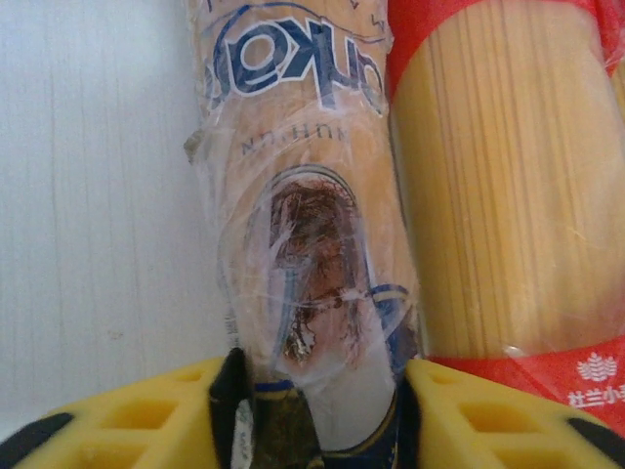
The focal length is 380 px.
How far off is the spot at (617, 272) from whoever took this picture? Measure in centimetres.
around 11.5 cm
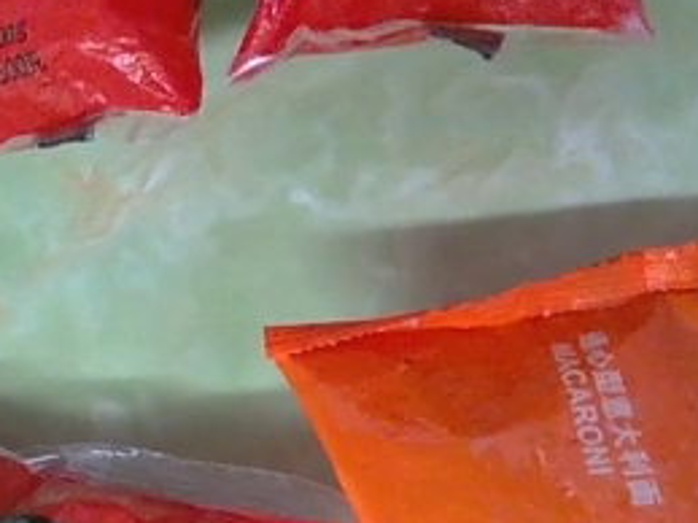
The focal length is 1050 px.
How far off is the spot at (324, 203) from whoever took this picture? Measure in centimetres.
around 30.9 cm
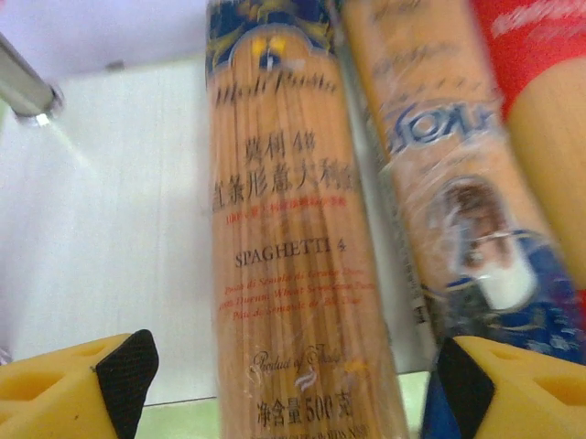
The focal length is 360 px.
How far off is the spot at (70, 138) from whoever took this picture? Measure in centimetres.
around 21.1 cm
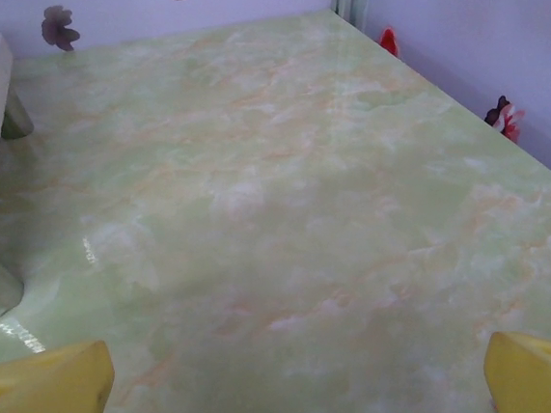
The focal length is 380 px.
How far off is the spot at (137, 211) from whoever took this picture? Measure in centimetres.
around 22.9 cm
